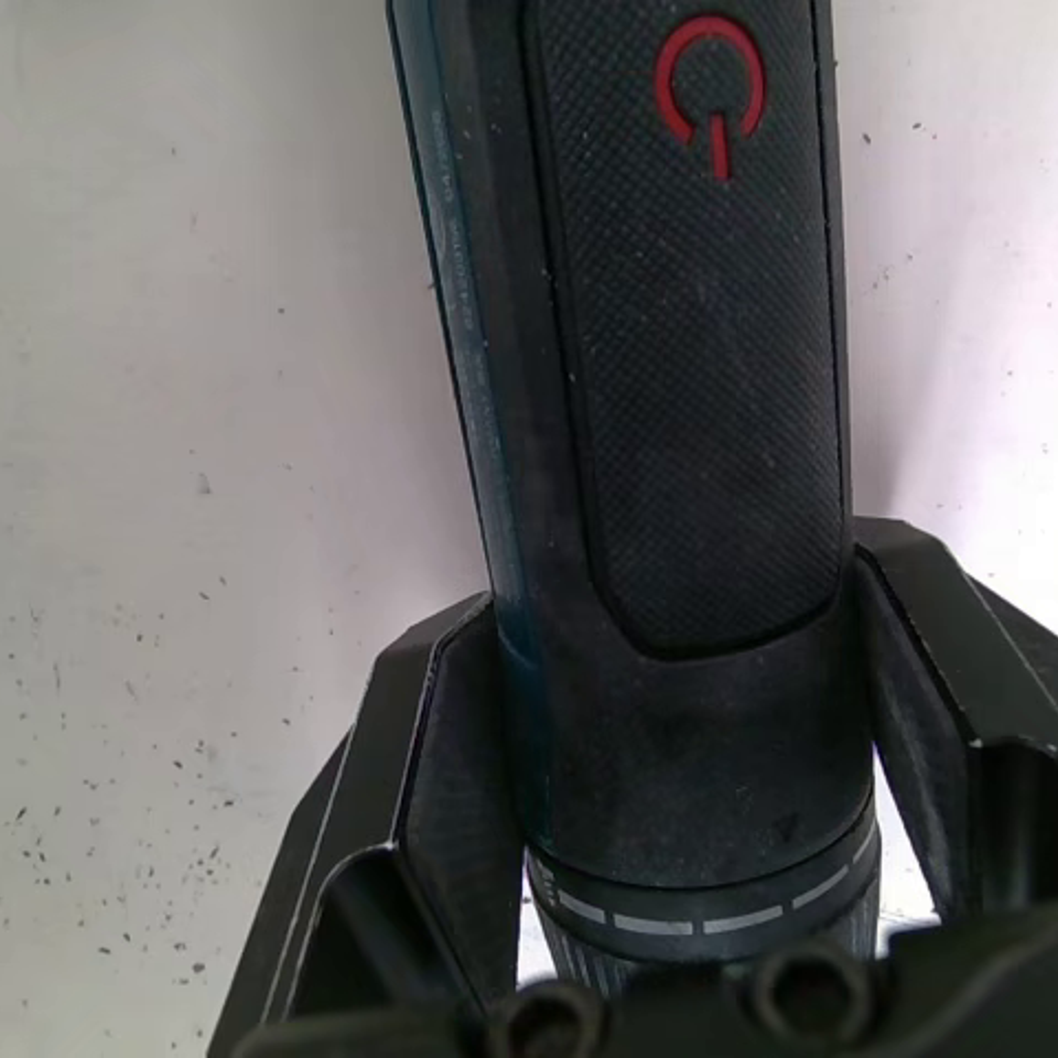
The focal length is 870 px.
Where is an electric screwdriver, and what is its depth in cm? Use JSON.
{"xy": [627, 159], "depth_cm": 6.4}
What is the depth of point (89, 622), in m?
0.107
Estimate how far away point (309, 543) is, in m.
0.102
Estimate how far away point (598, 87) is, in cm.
6.2
